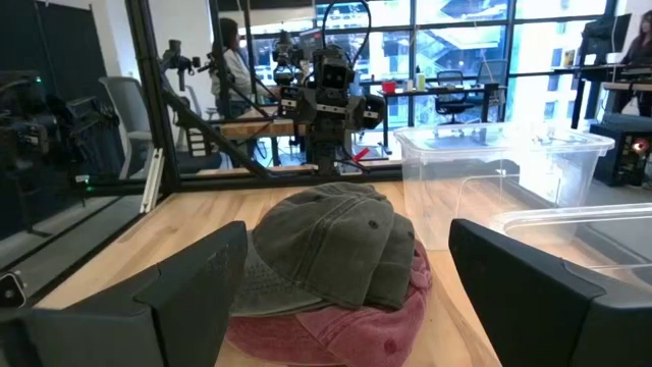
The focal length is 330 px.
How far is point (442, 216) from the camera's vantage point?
0.451 meters

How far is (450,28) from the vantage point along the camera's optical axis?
414.7 cm

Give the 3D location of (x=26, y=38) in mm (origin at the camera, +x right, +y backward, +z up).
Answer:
(-2119, -2357, 1040)

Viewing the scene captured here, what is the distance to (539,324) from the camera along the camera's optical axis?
0.070m

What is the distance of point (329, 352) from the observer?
0.870 ft

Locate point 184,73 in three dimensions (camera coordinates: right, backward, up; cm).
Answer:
(-82.7, -197.9, 65.7)

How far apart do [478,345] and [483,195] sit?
0.200 metres

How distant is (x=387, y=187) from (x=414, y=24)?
411.2cm

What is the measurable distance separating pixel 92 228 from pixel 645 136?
3723mm

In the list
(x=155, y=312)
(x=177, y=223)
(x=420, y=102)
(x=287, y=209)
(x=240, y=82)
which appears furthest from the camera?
(x=420, y=102)

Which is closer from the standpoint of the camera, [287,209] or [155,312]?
[155,312]

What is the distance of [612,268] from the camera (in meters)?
0.395

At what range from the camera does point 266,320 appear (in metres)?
0.282

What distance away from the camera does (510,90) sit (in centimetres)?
422.1

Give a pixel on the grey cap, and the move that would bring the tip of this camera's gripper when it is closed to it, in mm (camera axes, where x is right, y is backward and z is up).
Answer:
(331, 245), offset (-4, -163, -32)

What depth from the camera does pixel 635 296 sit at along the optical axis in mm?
60

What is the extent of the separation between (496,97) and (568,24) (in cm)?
115.7

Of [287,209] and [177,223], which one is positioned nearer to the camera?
[287,209]
